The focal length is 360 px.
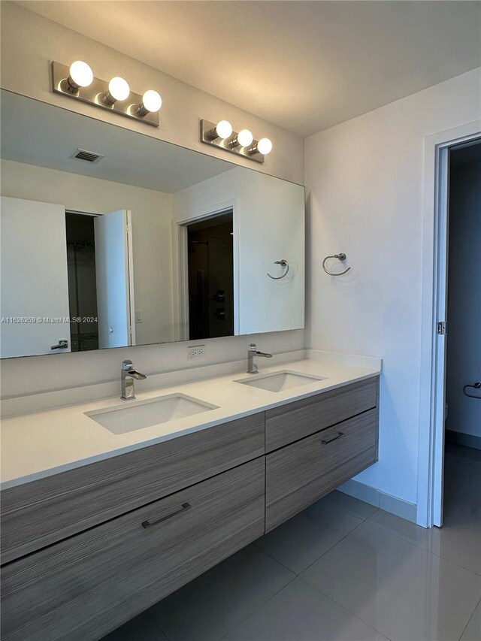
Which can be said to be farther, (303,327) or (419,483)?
(303,327)

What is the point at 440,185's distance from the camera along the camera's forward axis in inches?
73.1

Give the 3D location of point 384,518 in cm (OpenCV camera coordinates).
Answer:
(81, 112, 204)

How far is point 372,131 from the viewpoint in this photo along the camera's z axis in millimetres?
2068

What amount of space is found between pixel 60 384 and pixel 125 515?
0.62 m

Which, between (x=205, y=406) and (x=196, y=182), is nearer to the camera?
(x=205, y=406)

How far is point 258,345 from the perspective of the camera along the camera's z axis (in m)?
2.22

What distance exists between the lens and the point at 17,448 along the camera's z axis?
1070 millimetres

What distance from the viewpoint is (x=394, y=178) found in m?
1.99

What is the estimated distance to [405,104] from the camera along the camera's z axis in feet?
6.30

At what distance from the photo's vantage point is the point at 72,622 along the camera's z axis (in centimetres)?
102

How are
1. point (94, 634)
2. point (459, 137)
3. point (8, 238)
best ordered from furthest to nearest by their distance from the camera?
point (459, 137) > point (8, 238) > point (94, 634)

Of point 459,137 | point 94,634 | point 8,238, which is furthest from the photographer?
point 459,137

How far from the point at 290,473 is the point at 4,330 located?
1.28m

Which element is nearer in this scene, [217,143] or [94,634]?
[94,634]

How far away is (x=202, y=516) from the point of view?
4.21 feet

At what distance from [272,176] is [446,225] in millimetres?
999

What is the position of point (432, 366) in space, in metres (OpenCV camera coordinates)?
(1.00, 0.24, 1.90)

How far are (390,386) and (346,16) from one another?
1.73 metres

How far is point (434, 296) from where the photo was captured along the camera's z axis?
1.88 m

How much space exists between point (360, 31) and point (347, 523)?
7.69 ft

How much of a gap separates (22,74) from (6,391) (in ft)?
3.78

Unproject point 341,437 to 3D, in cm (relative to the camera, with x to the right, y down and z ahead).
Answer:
(52, 60, 186)
